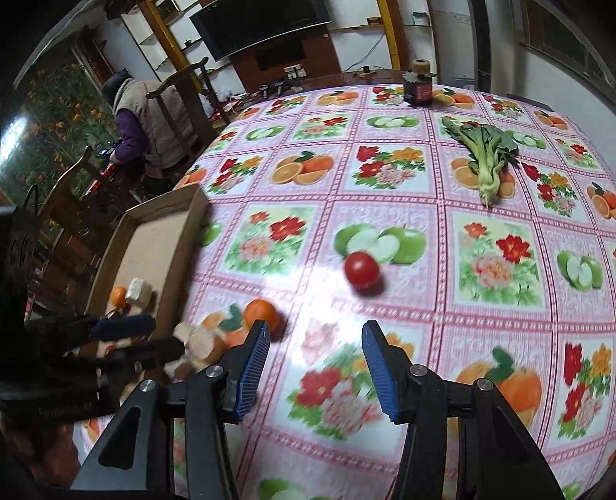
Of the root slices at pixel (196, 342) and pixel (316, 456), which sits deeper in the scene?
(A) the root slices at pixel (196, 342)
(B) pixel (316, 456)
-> A
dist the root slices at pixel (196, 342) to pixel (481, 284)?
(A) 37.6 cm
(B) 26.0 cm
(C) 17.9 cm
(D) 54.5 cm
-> B
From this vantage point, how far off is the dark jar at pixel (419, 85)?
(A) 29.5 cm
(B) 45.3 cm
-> A
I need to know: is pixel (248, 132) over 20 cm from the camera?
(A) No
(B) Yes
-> B
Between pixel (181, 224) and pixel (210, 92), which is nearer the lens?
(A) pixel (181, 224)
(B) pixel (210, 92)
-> A
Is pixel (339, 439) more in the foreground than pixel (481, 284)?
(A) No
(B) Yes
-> B
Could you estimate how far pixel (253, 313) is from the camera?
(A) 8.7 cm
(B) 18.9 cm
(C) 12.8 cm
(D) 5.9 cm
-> B
